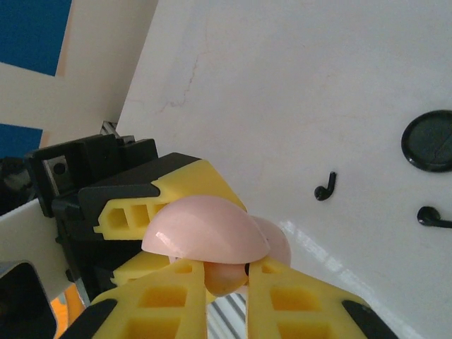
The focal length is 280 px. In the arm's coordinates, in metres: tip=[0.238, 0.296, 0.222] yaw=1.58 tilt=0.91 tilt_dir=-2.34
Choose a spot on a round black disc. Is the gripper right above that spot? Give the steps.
Round black disc: at (429, 140)
Going straight down, the gripper lands at: (385, 227)
Gap right in the picture ≈ 0.039 m
Gap up in the picture ≈ 0.071 m
Picture right, in the arm's axes = (cos(yaw), sin(yaw)) = (cos(1.58), sin(1.58)) = (-0.009, 1.000)
Picture up, in the arm's axes = (-sin(yaw), cos(yaw)) = (-1.000, -0.009)
Move = gap right × picture right + gap up × picture up = 0.039 × (-0.009, 1.000) + 0.071 × (-1.000, -0.009) = (-0.071, 0.038) m
Target = tip + move = (0.238, 0.296) + (-0.071, 0.038) = (0.167, 0.334) m
Distance to move = √((-0.071)² + 0.038²) = 0.081 m
Lined up (within 0.02 m)? 0.081 ≥ 0.02, so no
